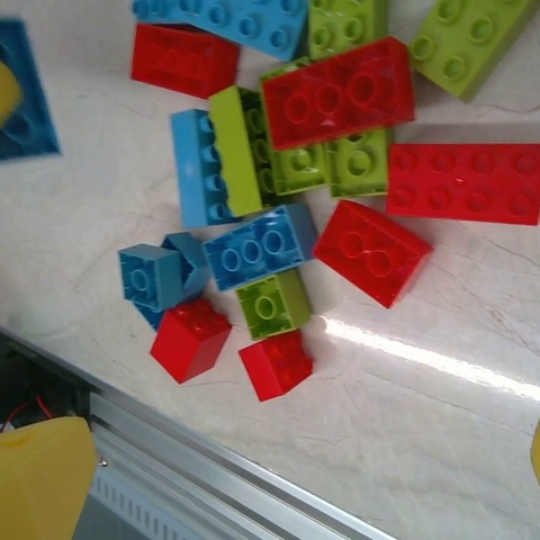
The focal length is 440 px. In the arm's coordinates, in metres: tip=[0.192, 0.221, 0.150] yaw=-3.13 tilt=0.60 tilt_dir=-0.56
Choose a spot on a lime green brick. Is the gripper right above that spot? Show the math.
Lime green brick: pixel (276, 306)
Where the gripper would land: (455, 305)
Error right in the picture ~ -0.090 m
Error up in the picture ~ -0.006 m
Picture right, in the arm's axes = (cos(yaw), sin(yaw)) = (cos(-3.13), sin(-3.13)) = (-1.000, -0.012)
Picture up, in the arm's axes = (-sin(yaw), cos(yaw)) = (0.012, -1.000)
Move = error right * picture right + error up * picture up = -0.090 * (-1.000, -0.012) + (-0.006) * (0.012, -1.000) = (0.090, 0.007) m
New position = tip + move = (0.192, 0.221) + (0.090, 0.007) = (0.282, 0.228) m
Distance to move = sqrt(0.090**2 + 0.007**2) = 0.090 m
Lined up (within 0.02 m)? 0.090 >= 0.02, so no
